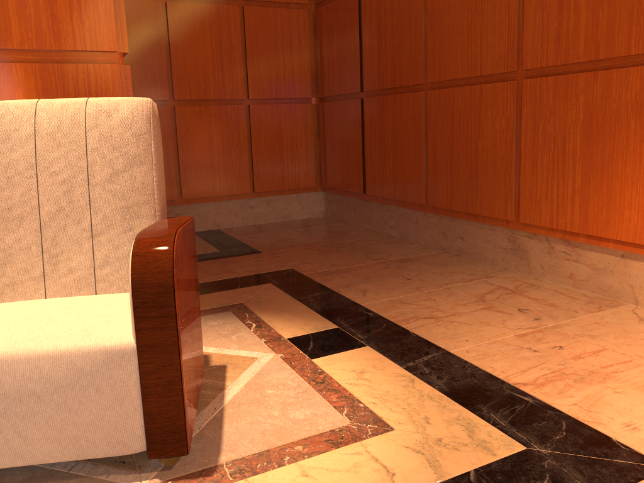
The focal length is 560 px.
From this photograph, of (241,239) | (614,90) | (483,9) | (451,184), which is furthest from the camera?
(241,239)

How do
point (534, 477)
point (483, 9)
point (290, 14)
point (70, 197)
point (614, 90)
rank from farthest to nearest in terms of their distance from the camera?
point (290, 14), point (483, 9), point (614, 90), point (70, 197), point (534, 477)

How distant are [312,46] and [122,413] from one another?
412cm

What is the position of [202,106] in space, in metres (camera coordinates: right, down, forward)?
(-0.98, -0.92, 4.56)

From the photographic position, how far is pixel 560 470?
136 cm

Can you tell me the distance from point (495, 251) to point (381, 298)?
3.03ft

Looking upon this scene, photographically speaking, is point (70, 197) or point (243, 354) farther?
point (243, 354)

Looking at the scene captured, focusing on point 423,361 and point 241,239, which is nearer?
point 423,361

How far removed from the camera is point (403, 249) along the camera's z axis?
12.4 feet

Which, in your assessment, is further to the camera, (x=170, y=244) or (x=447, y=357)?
(x=447, y=357)

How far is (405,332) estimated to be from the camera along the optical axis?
7.51 feet

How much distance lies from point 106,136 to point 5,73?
685 mm

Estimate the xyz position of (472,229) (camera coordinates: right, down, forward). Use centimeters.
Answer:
(93, 6, 343)

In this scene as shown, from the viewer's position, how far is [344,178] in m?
4.73

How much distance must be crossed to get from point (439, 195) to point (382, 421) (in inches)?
86.8

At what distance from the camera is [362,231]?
176 inches

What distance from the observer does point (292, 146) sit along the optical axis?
4960 mm

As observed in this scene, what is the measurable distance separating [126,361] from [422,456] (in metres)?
0.79

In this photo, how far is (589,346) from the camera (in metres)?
2.08

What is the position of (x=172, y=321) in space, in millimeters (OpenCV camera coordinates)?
(-362, 249, 1351)

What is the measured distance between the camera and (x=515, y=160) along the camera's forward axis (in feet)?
9.87

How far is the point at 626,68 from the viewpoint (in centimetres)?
238

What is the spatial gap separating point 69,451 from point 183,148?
11.2 ft
